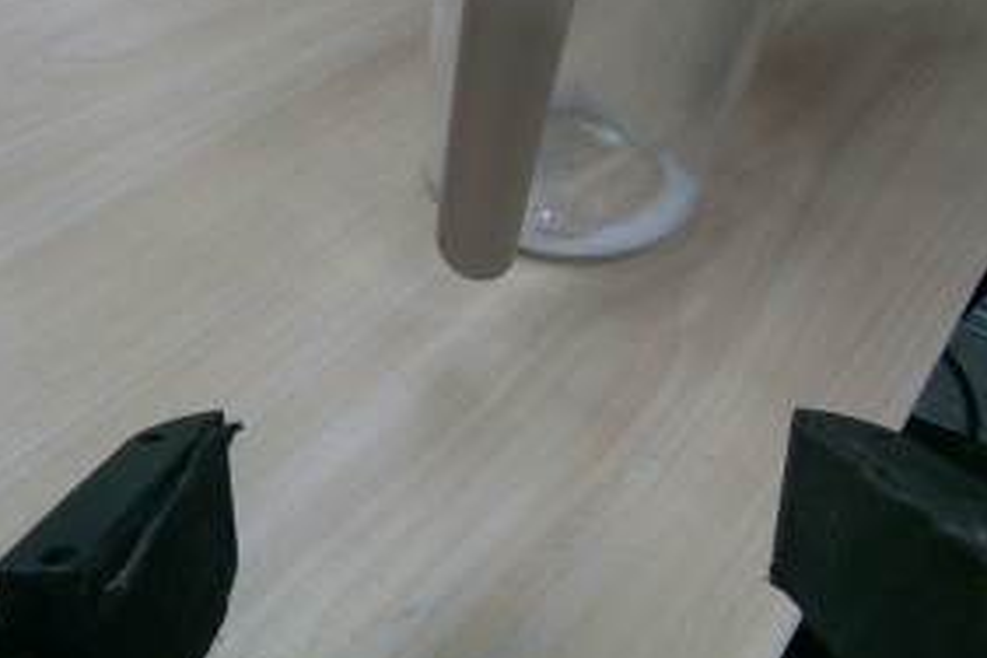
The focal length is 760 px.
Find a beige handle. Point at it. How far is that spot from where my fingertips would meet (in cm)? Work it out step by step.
Where the fingertips would meet: at (513, 449), depth ≈ 11.4 cm
Beige handle: at (488, 197), depth ≈ 14.5 cm
Forward = object depth - fingertip depth = 14.5 - 11.4 = 3.1 cm
Right of the fingertips ≈ -0.2 cm
Down from the fingertips ≈ -4.6 cm
Straight-line distance = sqrt(forward^2 + right^2 + down^2) = sqrt(3.1^2 + (-0.2)^2 + (-4.6)^2) = 5.6 cm
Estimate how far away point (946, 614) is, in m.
0.068
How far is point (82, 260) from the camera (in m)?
0.184
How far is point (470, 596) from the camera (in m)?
0.143
